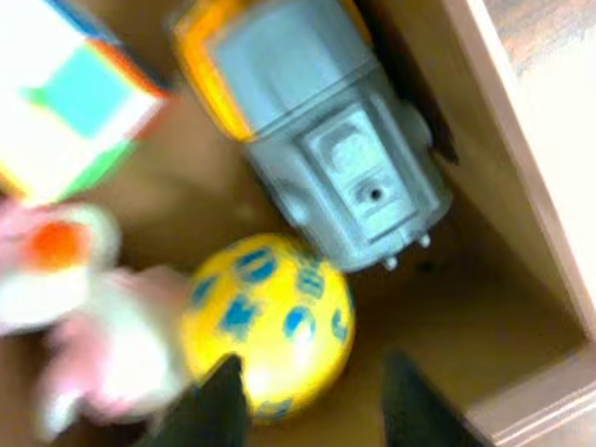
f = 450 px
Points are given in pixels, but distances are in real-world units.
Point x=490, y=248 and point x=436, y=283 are 3 centimetres apart.
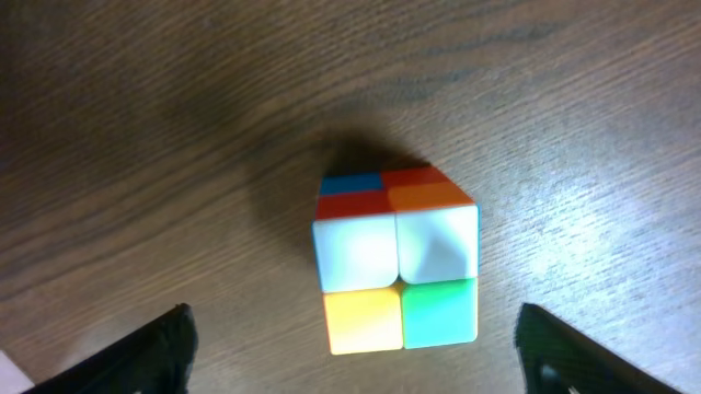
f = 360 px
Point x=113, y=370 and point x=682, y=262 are 23 centimetres apart.
